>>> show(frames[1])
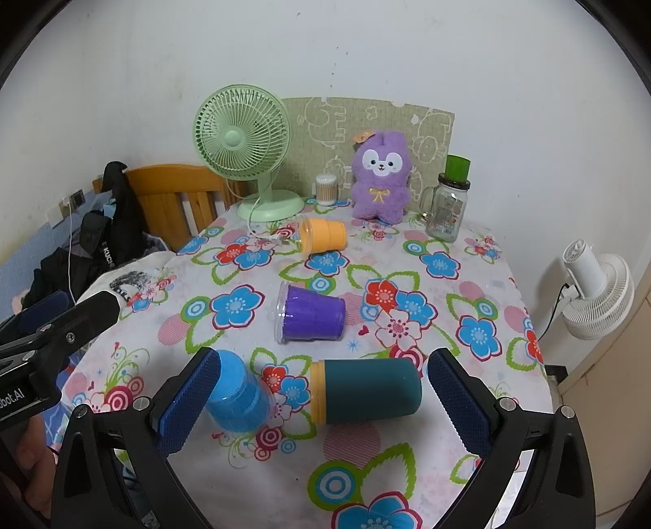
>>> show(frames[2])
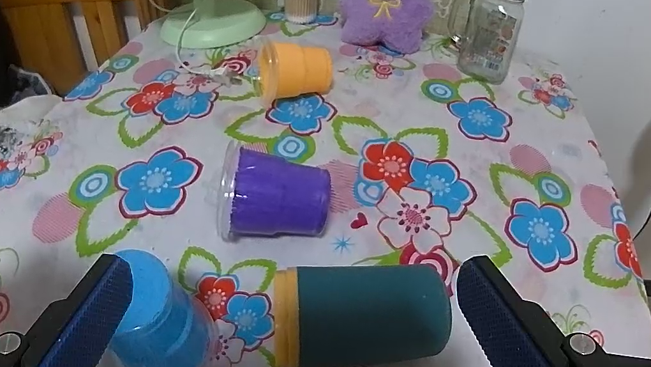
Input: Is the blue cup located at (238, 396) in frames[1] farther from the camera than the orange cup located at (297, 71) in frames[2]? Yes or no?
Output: No
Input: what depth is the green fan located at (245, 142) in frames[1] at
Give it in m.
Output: About 0.420 metres
